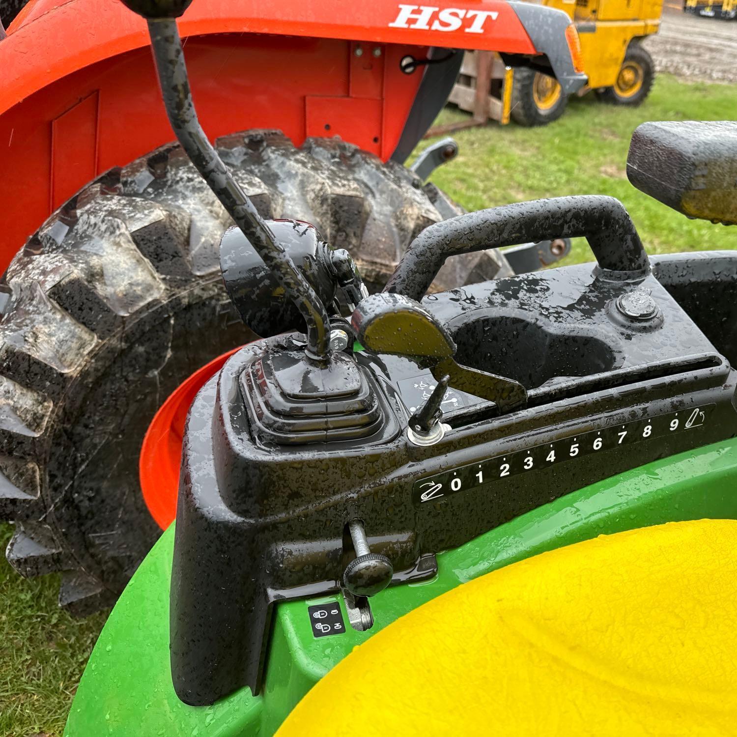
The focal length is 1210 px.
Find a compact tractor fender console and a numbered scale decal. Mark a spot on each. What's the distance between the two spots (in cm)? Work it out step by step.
Compact tractor fender console: at (446, 417), depth ≈ 92.4 cm
Numbered scale decal: at (554, 454), depth ≈ 96.5 cm
Offset across the image ≈ 9.0 cm
Depth offset = 96.5 - 92.4 = 4.1 cm
Straight-line distance = √(offset across the image² + depth offset²) = √(9.0² + 4.1²) = 9.9 cm
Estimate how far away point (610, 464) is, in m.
1.002
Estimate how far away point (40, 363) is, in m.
1.243
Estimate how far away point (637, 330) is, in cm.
105.4
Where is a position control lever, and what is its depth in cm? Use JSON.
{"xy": [426, 350], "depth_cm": 82.9}
